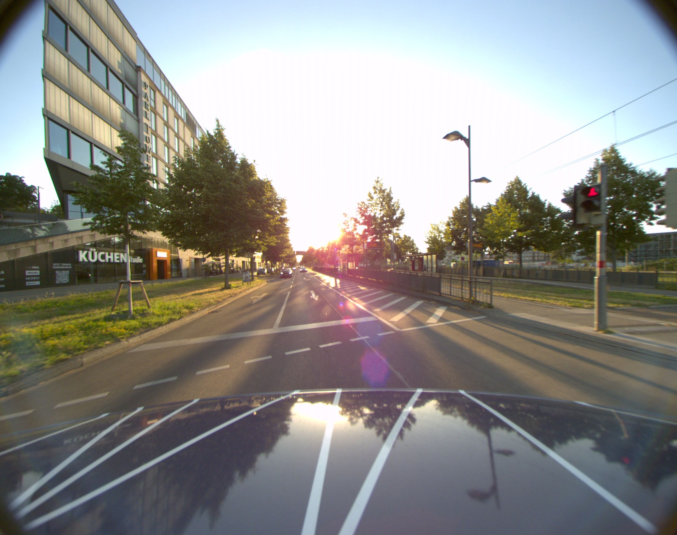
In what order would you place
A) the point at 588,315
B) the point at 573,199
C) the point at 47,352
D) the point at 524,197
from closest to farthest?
the point at 47,352 < the point at 573,199 < the point at 588,315 < the point at 524,197

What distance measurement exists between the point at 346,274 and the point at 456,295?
20458mm

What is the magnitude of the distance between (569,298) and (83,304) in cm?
2150

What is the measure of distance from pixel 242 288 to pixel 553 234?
110 feet

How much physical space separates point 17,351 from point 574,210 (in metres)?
11.9

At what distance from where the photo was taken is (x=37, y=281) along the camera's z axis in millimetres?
17224

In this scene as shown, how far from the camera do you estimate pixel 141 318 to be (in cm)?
715

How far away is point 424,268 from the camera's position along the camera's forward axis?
1365 inches

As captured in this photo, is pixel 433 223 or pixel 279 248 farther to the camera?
pixel 279 248

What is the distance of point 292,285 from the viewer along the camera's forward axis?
2234cm

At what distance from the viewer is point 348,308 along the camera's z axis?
9.75 meters

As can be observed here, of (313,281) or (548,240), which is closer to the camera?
(313,281)

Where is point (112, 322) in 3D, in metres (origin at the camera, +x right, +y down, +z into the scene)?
(-6.48, 1.48, 6.77)

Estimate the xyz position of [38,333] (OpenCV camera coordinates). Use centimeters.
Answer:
(-772, 163, 608)

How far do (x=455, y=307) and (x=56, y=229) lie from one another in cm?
3133

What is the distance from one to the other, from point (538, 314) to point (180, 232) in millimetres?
18544

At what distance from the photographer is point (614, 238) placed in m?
23.0

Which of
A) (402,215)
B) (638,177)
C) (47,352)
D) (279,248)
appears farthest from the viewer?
(279,248)

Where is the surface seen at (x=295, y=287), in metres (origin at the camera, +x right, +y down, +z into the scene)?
(-3.88, 1.49, 20.65)

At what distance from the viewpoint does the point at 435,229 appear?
31707mm

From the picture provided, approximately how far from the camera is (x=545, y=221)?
28838 mm

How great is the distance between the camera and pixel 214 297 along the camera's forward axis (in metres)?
13.3

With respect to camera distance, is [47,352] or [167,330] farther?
[167,330]
